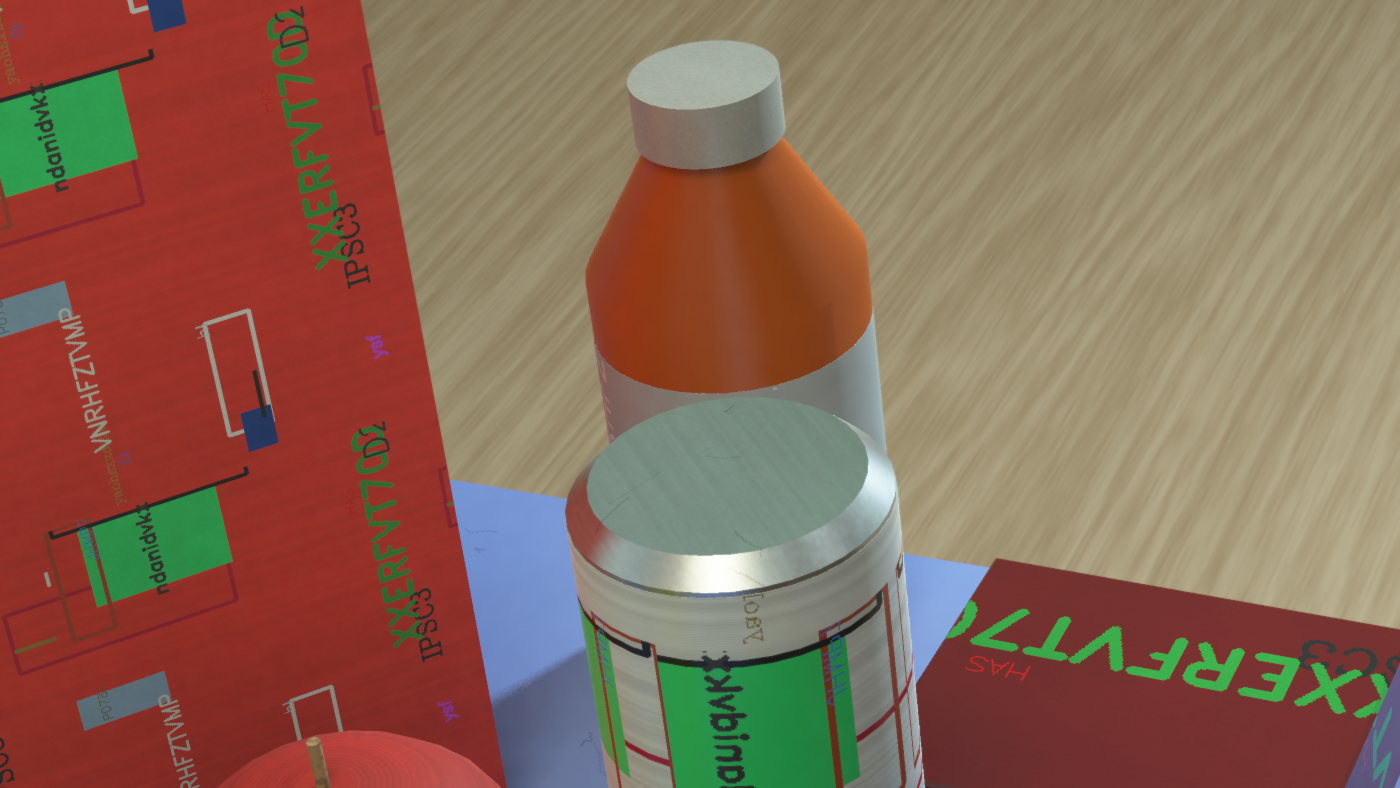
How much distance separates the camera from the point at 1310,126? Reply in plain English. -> From the look of it, the point at 1310,126 is 2.18 meters from the camera.
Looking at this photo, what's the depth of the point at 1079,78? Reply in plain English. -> The point at 1079,78 lies at roughly 2.28 meters from the camera.
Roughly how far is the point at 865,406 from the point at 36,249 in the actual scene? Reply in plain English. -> The 3D distance between the point at 865,406 and the point at 36,249 comes to 0.18 meters.
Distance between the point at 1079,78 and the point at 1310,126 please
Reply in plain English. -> Taking depth into account, the point at 1079,78 and the point at 1310,126 are 0.19 meters apart.
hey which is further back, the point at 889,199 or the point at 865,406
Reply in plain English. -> Of the point at 889,199 and the point at 865,406, the one with the larger depth is the point at 889,199.
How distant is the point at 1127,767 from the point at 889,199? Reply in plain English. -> Measured in 3D, the distance from the point at 889,199 to the point at 1127,767 is 1.60 meters.
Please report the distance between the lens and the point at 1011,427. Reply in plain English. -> Measured from the camera, the point at 1011,427 is 1.89 meters away.
